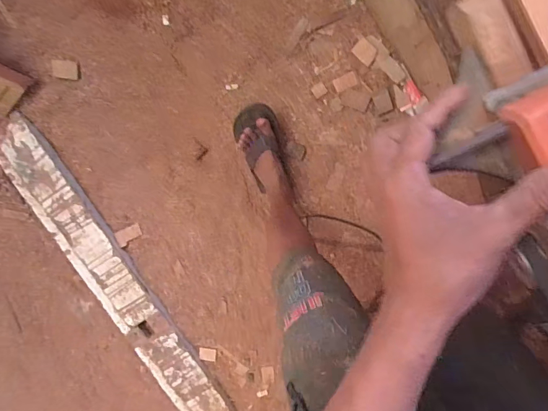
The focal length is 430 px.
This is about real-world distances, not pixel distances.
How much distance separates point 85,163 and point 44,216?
0.206m

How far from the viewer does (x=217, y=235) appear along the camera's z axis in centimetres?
120.1

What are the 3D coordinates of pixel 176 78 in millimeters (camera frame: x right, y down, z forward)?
(-268, -348, 1171)

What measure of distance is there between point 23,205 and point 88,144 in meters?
0.302

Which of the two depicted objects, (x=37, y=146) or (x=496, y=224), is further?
(x=37, y=146)

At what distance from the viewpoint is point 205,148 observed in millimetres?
1181

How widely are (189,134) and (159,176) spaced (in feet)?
0.473

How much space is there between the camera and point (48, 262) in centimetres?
130.5

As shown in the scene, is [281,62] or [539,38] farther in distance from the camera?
[281,62]

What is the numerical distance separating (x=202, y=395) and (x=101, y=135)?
0.809 metres

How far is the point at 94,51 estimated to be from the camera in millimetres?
1191

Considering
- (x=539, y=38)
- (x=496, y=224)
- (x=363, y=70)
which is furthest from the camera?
(x=363, y=70)

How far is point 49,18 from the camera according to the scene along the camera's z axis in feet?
3.943

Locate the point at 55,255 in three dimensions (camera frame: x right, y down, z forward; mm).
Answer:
(-671, 155, 1312)

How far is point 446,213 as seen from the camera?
9.82 inches

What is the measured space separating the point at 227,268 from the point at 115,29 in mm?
734

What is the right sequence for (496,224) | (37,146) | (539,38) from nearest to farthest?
(496,224)
(539,38)
(37,146)

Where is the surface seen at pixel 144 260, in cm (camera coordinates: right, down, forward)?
(-37.8, 16.1, 124.2)

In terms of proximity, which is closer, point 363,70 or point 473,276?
point 473,276

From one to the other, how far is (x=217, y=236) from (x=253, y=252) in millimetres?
110

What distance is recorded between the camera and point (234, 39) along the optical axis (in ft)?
3.816

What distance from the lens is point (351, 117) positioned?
3.757 feet

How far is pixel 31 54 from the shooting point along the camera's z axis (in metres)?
1.205
